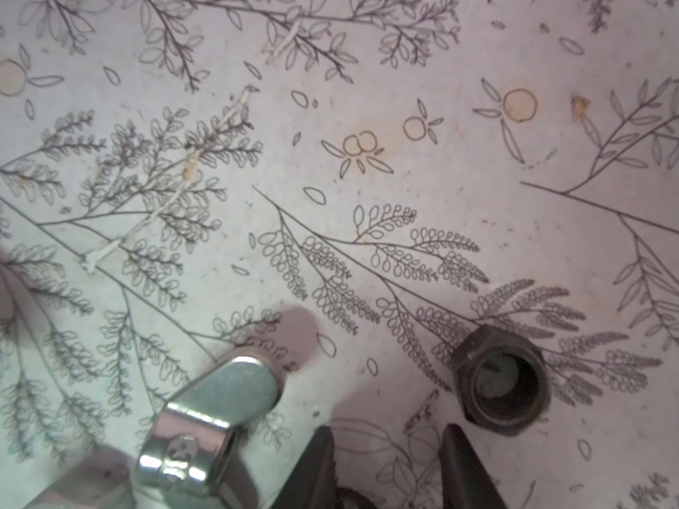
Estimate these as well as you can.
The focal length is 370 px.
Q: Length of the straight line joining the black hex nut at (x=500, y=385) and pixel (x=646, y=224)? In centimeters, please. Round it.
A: 5 cm
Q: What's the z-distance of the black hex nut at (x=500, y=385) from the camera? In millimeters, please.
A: 92 mm
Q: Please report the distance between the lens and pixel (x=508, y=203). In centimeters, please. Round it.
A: 9 cm
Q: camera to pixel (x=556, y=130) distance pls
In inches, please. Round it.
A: 3 in
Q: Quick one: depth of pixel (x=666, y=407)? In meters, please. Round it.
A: 0.09 m
